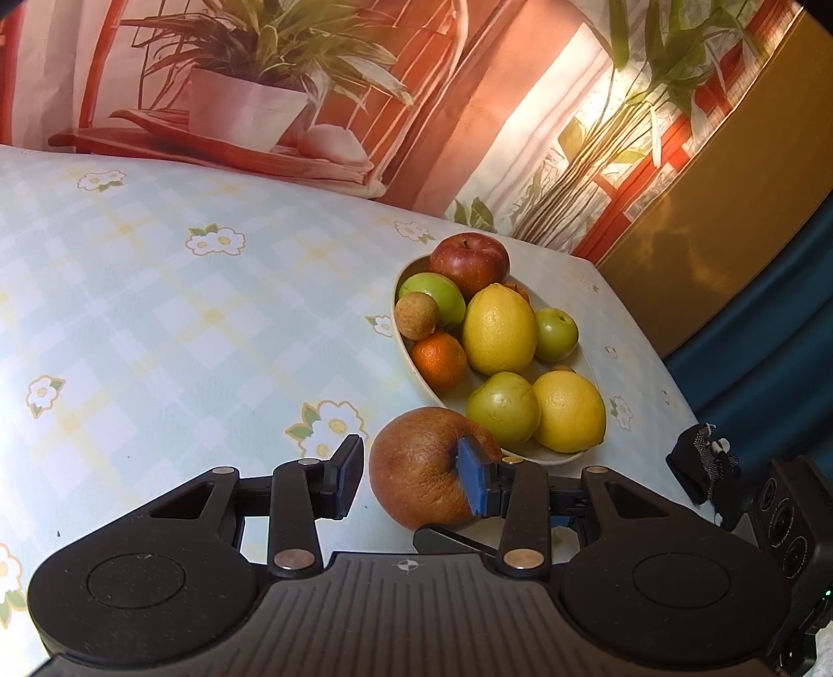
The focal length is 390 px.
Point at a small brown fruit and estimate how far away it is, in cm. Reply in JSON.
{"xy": [417, 311], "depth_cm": 22.5}
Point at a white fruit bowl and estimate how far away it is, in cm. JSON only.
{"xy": [577, 358], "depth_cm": 33.1}
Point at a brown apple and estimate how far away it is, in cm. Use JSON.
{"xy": [415, 483], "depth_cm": 14.7}
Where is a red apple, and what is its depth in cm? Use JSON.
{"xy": [472, 259], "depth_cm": 27.3}
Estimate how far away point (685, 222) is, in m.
0.607
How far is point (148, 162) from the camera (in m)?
0.274
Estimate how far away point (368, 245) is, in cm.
32.9
